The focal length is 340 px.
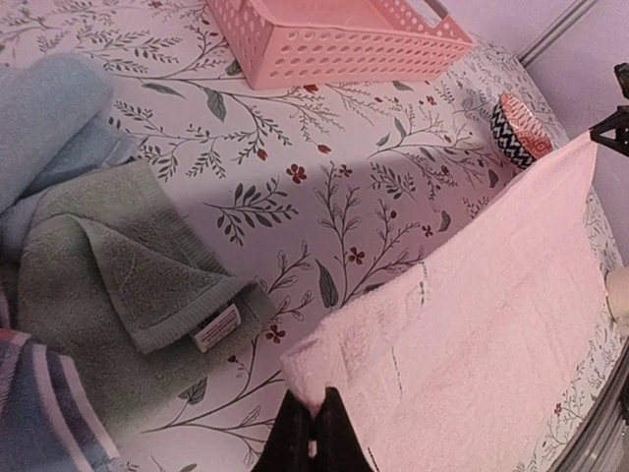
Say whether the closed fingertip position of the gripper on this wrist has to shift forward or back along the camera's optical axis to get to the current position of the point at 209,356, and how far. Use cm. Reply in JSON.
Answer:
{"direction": "forward", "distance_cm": 8.1}

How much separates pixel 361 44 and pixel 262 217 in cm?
17.8

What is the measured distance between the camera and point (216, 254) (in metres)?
0.214

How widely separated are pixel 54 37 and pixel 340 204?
322 millimetres

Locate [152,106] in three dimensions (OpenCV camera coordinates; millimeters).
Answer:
(-127, -100, 235)

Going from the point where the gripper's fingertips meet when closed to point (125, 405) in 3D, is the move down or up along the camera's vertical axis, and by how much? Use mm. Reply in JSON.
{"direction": "down", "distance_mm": 38}

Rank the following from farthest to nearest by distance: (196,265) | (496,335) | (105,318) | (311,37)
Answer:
(496,335) > (311,37) > (196,265) > (105,318)

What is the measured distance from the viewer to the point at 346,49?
0.880 ft

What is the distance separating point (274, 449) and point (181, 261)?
0.510 feet

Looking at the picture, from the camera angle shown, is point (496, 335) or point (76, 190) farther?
point (496, 335)

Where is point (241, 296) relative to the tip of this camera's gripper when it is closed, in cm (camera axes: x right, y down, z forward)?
(-4.2, -1.4, 9.8)

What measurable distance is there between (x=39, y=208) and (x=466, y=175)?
0.389 meters

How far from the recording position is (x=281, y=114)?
0.279 m

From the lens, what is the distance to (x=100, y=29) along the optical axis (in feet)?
0.794

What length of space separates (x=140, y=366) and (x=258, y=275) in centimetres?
9.7

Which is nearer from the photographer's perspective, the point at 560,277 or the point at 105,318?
the point at 105,318

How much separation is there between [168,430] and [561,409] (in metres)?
0.414

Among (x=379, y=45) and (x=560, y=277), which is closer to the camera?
(x=379, y=45)

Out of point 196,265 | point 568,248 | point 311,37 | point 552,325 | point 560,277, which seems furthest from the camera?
point 568,248

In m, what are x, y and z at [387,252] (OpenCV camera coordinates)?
(0.062, 0.017, 0.266)

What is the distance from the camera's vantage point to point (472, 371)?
0.246 metres

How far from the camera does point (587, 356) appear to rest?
33.8 centimetres

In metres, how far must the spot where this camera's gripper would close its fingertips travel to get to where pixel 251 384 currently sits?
0.112

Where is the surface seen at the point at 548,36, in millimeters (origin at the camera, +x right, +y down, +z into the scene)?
(591, -484, 591)

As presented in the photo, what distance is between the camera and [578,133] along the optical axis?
61.3 centimetres

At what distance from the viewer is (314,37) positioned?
236 mm

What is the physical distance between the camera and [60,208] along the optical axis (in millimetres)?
143
